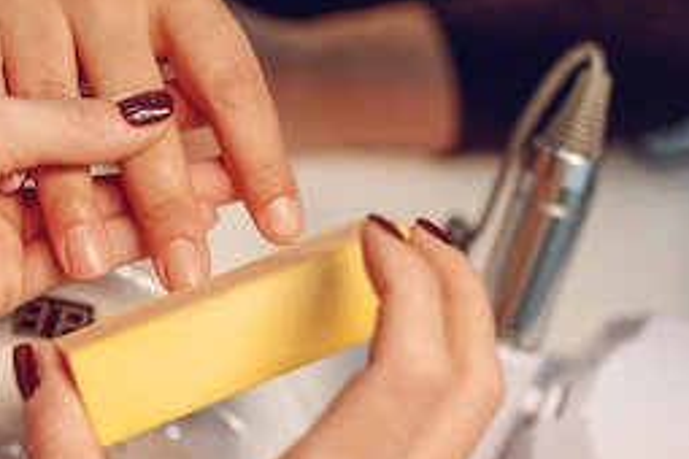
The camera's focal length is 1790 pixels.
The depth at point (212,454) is fifty-two centimetres.
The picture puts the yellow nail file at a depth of forty-six centimetres.
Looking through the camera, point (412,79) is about seventy centimetres away.
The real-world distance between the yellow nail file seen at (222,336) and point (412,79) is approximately twenty-seven centimetres.
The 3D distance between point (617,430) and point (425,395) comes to thirteen centimetres.
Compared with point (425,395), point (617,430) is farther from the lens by eleven centimetres.
